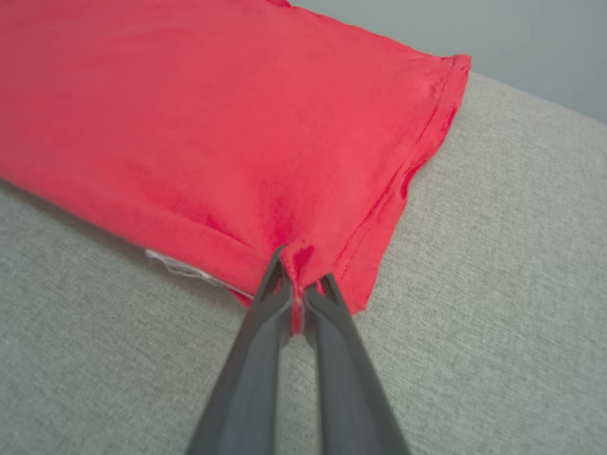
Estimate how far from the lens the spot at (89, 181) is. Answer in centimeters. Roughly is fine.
Roughly 16 centimeters.
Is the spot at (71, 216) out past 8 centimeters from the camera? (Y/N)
Y
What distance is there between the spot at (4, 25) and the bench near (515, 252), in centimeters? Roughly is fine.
Estimated: 39 centimeters.
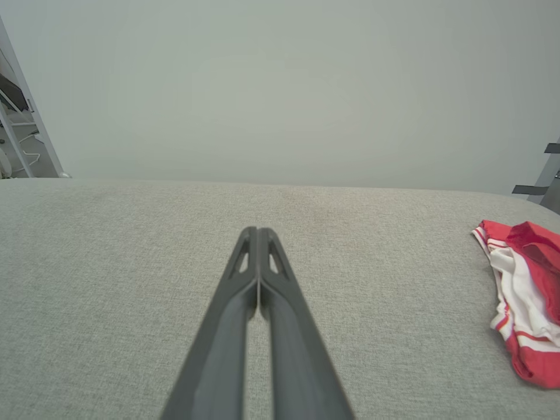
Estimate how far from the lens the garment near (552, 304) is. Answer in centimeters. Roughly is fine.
Roughly 25 centimeters.
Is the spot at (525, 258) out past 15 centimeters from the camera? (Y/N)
Y
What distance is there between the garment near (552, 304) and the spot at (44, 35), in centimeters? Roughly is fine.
Estimated: 90 centimeters.
